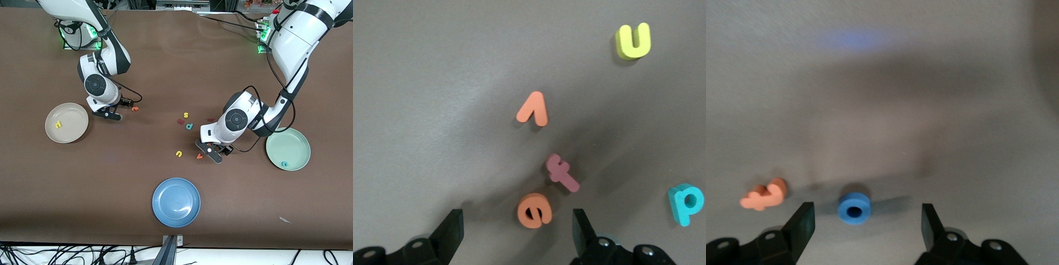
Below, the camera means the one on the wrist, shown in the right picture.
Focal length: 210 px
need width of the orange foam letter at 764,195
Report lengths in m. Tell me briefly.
In reality, the orange foam letter at 764,195 is 0.016 metres wide.

